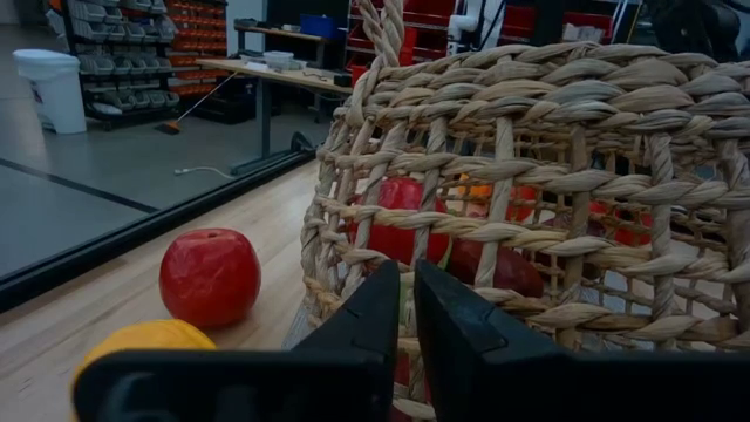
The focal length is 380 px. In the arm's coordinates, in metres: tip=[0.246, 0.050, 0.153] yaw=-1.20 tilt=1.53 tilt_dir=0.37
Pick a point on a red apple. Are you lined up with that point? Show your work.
Red apple: pixel (210, 276)
Spot straight below the gripper: below the image
Offset right in the image: about -0.126 m
Offset up in the image: about 0.161 m
Image right, in the arm's axes = (cos(yaw), sin(yaw)) = (cos(-1.20), sin(-1.20)) = (0.362, -0.932)
Image up, in the arm's axes = (-sin(yaw), cos(yaw)) = (0.932, 0.362)
Move = offset right * image right + offset up * image up = -0.126 * (0.362, -0.932) + 0.161 * (0.932, 0.362) = (0.104, 0.176) m
Goal = tip + move = (0.246, 0.050) + (0.104, 0.176) = (0.350, 0.226) m
Length of the move = sqrt(0.104^2 + 0.176^2) = 0.204 m
Lined up (within 0.02 m)? 0.204 >= 0.02, so no
